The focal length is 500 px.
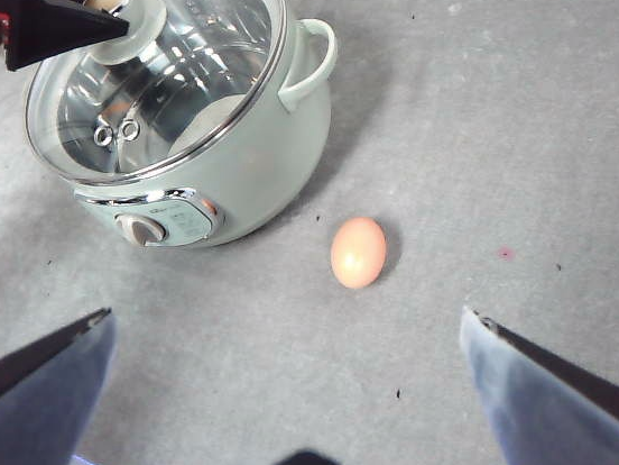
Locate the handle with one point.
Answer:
(313, 63)

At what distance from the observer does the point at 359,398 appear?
37.6 centimetres

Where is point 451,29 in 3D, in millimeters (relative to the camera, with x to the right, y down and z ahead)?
(137, -196, 491)

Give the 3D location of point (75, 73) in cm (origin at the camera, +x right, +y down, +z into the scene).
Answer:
(-20.2, -13.8, 43.4)

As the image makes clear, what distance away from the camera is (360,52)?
1.697 feet

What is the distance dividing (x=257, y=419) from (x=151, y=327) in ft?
0.442

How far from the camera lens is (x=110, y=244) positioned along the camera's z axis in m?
0.516

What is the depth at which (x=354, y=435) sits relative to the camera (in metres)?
0.366

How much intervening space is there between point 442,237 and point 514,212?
0.187 feet

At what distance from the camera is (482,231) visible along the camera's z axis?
0.399 metres

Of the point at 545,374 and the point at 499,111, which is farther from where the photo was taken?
the point at 499,111

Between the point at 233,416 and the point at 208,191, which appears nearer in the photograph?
the point at 208,191

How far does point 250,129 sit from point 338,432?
0.228 metres

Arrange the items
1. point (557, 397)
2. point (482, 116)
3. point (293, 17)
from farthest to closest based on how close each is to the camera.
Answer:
point (482, 116) > point (293, 17) > point (557, 397)

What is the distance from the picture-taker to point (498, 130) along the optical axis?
0.431 m

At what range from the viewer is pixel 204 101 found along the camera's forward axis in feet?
1.663

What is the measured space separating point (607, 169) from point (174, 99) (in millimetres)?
380

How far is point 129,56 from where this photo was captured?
0.374 m
